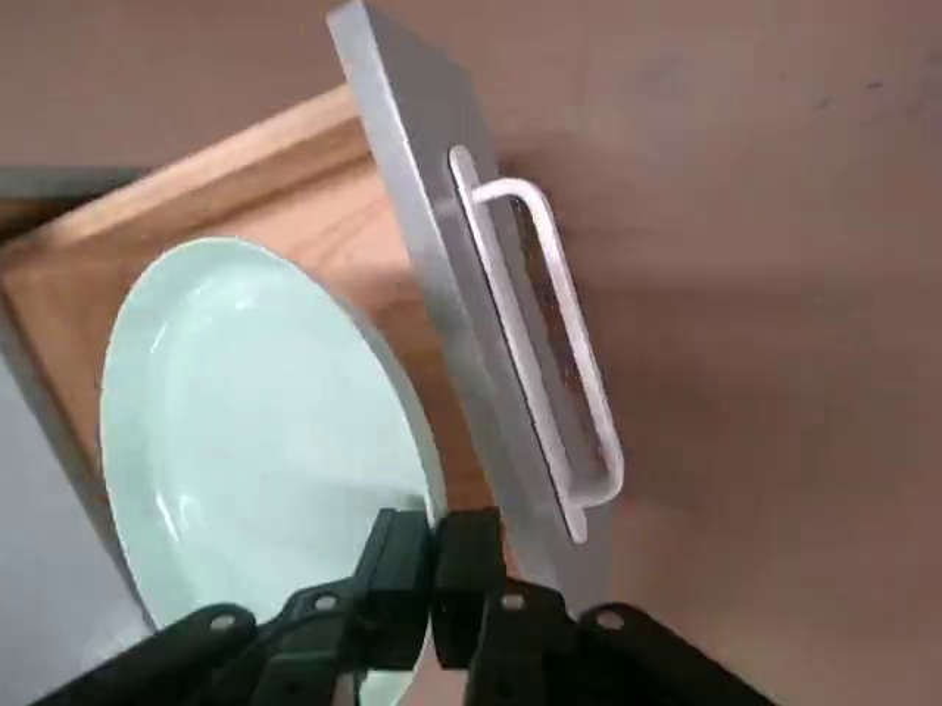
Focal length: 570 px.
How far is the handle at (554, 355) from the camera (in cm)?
27.5
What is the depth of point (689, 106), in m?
0.449
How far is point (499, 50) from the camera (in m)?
0.475
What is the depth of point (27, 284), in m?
0.316
